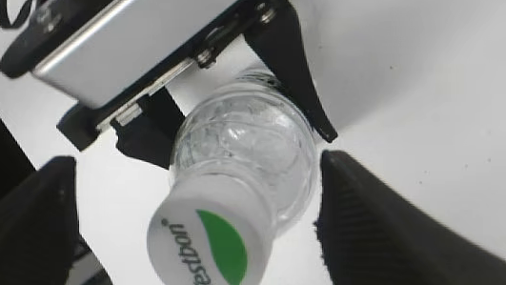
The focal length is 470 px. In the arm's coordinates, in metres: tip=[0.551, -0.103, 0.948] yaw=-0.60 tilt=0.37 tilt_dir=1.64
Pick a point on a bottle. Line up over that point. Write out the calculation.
Bottle: at (244, 167)
Where the gripper would land: (202, 183)
Gap right in the picture ≈ 0.008 m
Gap up in the picture ≈ -0.002 m
Picture right, in the arm's axes = (cos(yaw), sin(yaw)) = (cos(-0.60), sin(-0.60)) = (0.825, -0.565)
Picture up, in the arm's axes = (-sin(yaw), cos(yaw)) = (0.565, 0.825)
Move = gap right * picture right + gap up * picture up = 0.008 * (0.825, -0.565) + (-0.002) * (0.565, 0.825) = (0.005, -0.006) m
New position = tip + move = (0.551, -0.103) + (0.005, -0.006) = (0.556, -0.109) m
Distance to move = sqrt(0.005^2 + (-0.006)^2) = 0.008 m
Lined up already (within 0.02 m)? 0.008 < 0.02, so yes
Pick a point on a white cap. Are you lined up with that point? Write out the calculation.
White cap: at (211, 231)
Where the gripper would land: (202, 183)
Gap right in the picture ≈ 0.002 m
Gap up in the picture ≈ -0.011 m
Picture right, in the arm's axes = (cos(yaw), sin(yaw)) = (cos(-0.60), sin(-0.60)) = (0.825, -0.565)
Picture up, in the arm's axes = (-sin(yaw), cos(yaw)) = (0.565, 0.825)
Move = gap right * picture right + gap up * picture up = 0.002 * (0.825, -0.565) + (-0.011) * (0.565, 0.825) = (-0.005, -0.010) m
New position = tip + move = (0.551, -0.103) + (-0.005, -0.010) = (0.546, -0.113) m
Distance to move = sqrt((-0.005)^2 + (-0.010)^2) = 0.011 m
Lined up (within 0.02 m)? 0.011 < 0.02, so yes
